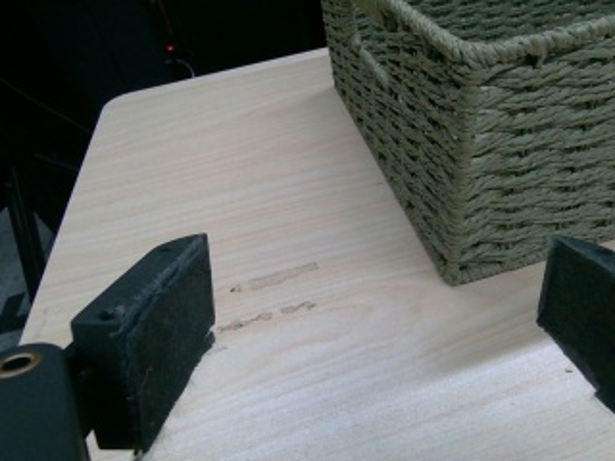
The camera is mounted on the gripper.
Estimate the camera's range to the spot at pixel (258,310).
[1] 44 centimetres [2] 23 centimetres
2
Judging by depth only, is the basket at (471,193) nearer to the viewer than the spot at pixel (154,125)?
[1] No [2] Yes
2
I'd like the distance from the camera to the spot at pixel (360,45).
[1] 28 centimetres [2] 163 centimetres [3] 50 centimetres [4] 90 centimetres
1
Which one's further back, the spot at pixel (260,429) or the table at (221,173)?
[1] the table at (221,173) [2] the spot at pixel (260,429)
1
